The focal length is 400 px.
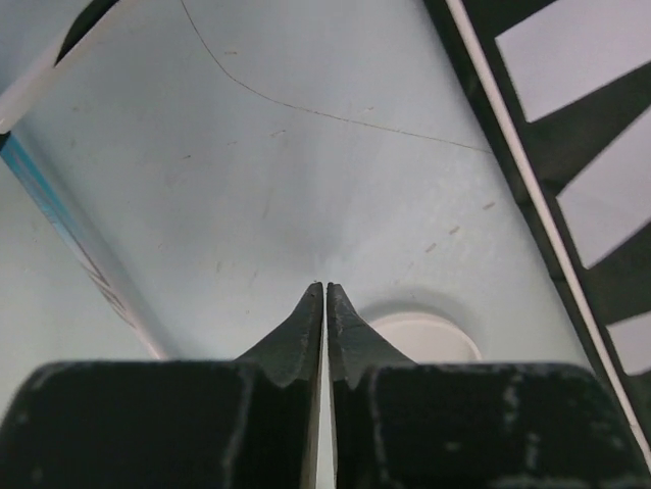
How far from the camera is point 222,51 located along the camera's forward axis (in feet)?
0.412

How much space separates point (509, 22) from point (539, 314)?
11.2cm

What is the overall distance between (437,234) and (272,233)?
6.2 cm

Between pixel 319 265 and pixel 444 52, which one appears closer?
pixel 444 52

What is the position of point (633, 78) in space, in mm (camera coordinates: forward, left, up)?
(113, -88, 48)

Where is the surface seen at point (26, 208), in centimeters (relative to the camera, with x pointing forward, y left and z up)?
(14.6, 11.0, 1.3)

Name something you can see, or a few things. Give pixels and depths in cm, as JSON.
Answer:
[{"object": "round white lid", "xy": [428, 338], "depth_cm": 17.0}, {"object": "mat", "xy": [566, 145], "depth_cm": 12.4}]

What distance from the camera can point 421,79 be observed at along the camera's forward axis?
12.7 cm

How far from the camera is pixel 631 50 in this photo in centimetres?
11.0

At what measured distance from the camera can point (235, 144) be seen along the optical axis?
137mm

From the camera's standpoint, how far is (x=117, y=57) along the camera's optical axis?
4.97 inches

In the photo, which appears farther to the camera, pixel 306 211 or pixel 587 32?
pixel 306 211

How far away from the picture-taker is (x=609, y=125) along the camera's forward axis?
119 millimetres

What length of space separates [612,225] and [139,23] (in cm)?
16.7

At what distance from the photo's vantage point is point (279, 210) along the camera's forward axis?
14.7 cm

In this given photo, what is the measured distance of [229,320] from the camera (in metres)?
0.167

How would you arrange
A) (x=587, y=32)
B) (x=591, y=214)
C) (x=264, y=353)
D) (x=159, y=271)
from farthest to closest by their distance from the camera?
(x=159, y=271)
(x=591, y=214)
(x=587, y=32)
(x=264, y=353)
